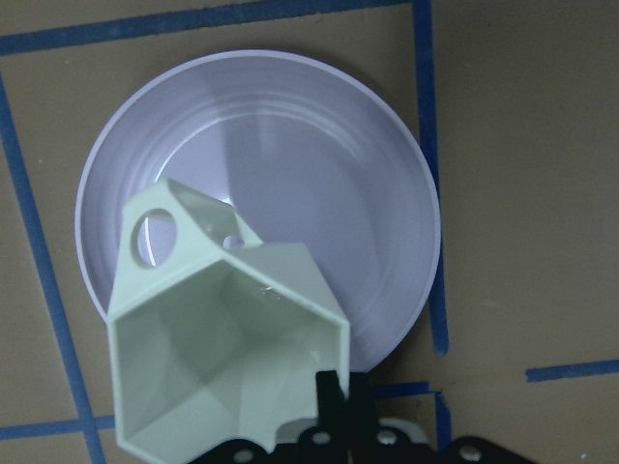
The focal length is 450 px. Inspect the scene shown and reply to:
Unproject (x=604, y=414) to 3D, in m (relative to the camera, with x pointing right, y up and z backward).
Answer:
(0.197, -0.124, -0.302)

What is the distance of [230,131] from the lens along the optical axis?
24.7cm

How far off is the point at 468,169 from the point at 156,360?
0.20 metres

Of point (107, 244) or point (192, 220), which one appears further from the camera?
point (107, 244)

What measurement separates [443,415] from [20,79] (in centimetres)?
32.9

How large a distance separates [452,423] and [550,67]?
9.11 inches

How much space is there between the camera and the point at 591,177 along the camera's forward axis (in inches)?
10.29

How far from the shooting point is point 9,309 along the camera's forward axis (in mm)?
280

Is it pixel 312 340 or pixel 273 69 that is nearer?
pixel 312 340

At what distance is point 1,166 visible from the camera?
0.26 metres

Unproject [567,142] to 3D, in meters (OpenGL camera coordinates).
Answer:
(0.145, 0.051, -0.256)

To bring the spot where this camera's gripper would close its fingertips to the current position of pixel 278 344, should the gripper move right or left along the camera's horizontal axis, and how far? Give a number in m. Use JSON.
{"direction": "left", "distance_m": 0.028}

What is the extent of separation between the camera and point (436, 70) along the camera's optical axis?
246 millimetres

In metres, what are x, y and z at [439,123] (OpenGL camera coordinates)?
(0.071, 0.061, -0.253)

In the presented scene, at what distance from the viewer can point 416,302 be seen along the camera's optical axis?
0.837 ft

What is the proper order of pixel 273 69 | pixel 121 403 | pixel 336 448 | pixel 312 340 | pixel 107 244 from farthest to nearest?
1. pixel 107 244
2. pixel 273 69
3. pixel 312 340
4. pixel 121 403
5. pixel 336 448

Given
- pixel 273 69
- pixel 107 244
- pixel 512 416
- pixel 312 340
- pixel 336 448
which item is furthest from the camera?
pixel 512 416

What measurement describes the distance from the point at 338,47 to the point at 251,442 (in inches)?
8.01

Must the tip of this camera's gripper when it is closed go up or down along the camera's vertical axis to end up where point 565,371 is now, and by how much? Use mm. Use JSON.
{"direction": "down", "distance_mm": 34}

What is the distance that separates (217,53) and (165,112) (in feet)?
0.14

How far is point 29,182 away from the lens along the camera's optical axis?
0.853 feet

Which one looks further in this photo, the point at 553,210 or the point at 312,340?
the point at 553,210

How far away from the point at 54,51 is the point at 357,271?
208mm

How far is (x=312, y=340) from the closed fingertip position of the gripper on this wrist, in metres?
0.04

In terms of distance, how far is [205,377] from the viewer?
0.18 meters

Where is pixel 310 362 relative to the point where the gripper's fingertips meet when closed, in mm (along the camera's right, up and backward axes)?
(-13, 3, -27)

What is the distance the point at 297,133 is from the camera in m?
0.25
